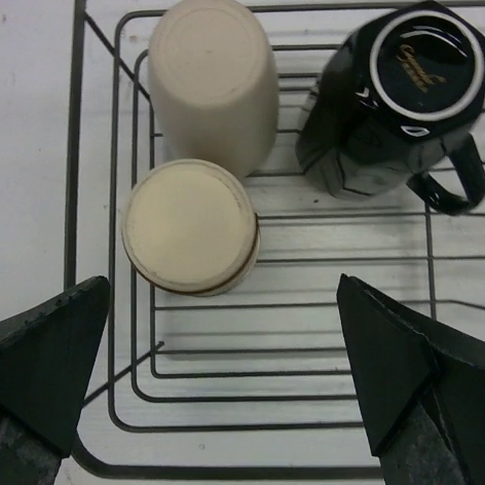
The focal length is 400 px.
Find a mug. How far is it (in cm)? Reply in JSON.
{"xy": [213, 83], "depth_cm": 17.3}
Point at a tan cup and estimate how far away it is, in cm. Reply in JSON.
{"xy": [190, 237], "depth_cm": 18.7}
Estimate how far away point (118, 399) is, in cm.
28.9
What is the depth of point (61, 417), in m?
0.118
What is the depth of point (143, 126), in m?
0.303
